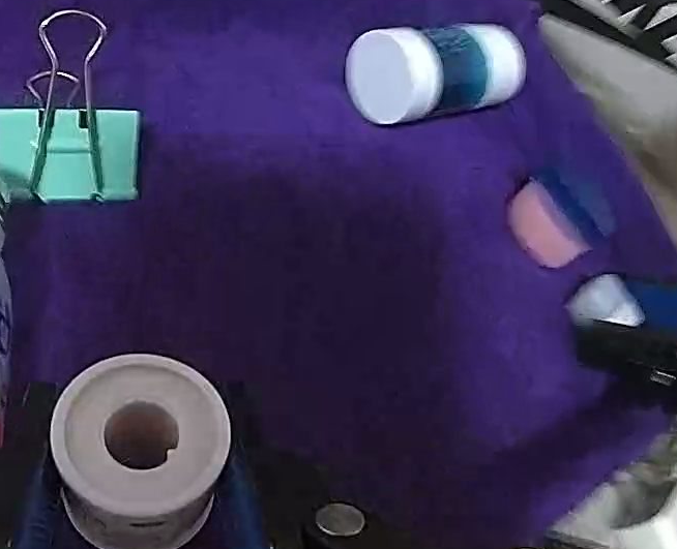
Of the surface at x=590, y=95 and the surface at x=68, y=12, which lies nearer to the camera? The surface at x=68, y=12 is closer to the camera.
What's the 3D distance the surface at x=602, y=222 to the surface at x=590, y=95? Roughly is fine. About 0.15 metres, straight-line.
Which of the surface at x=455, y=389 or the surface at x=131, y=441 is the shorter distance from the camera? The surface at x=131, y=441, by the look of it.
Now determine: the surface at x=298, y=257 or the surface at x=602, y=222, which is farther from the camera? The surface at x=602, y=222 is more distant.
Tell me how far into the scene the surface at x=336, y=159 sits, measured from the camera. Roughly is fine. 0.22 metres from the camera.
